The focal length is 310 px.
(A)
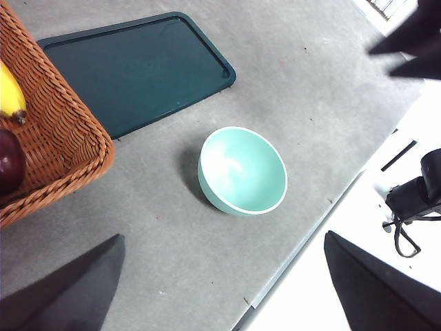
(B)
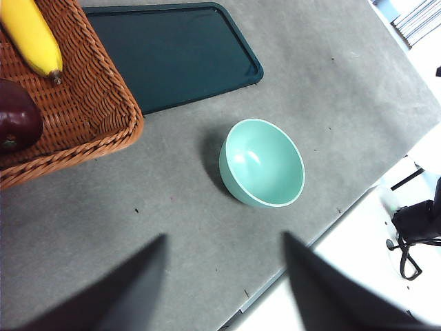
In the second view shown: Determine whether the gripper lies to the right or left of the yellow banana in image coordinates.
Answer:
right
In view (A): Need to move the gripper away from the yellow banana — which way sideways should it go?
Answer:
right
